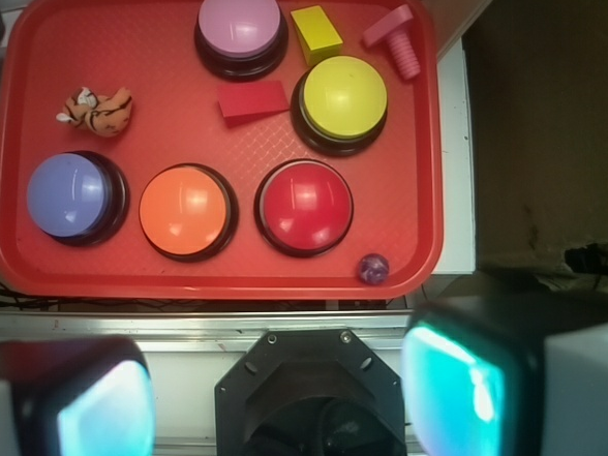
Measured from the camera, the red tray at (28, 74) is 287 mm away.
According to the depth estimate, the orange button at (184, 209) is 262 mm from the camera.
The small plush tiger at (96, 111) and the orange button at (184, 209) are 114 mm apart.
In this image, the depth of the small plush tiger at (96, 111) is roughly 267 mm.
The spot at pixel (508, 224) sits 304 mm from the camera.
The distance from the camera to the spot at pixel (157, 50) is 301 mm.
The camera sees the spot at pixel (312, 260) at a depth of 299 mm.
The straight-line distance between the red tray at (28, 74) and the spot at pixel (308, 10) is 270 mm.
